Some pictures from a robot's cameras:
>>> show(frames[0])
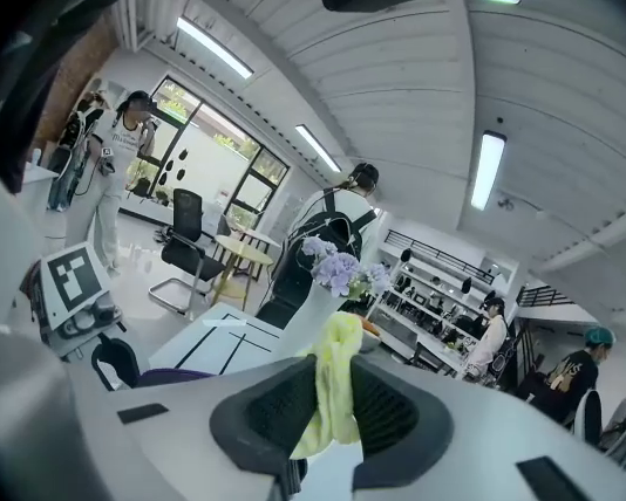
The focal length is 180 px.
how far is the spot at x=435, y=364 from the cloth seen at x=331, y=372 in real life roughly 9.3 feet
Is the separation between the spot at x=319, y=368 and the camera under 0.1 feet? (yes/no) no
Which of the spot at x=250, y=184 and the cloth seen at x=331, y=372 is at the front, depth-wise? the cloth seen at x=331, y=372
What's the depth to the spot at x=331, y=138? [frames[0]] roughly 9.0 feet
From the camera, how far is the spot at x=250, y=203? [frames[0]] roughly 14.6 feet
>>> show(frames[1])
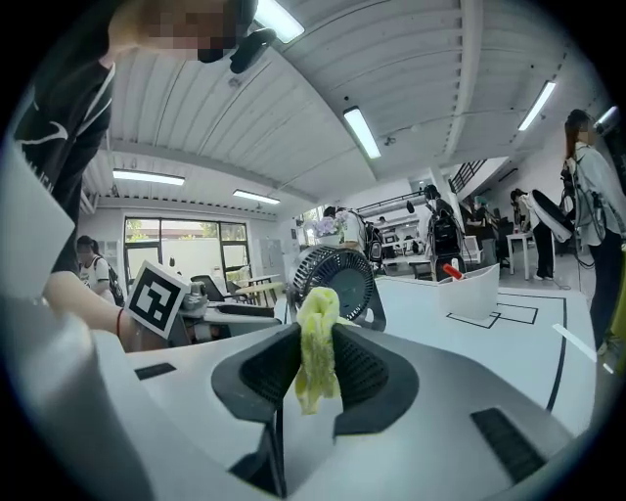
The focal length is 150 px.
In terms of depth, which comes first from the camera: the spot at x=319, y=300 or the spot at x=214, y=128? the spot at x=319, y=300
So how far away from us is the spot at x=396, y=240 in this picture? roughly 10.2 feet
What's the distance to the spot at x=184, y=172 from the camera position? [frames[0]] roughly 10.6 feet
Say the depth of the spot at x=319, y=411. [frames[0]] roughly 0.3 feet
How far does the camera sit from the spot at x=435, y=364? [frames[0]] roughly 5.9 feet
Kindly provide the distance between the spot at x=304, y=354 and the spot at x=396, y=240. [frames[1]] roughly 11.6 feet
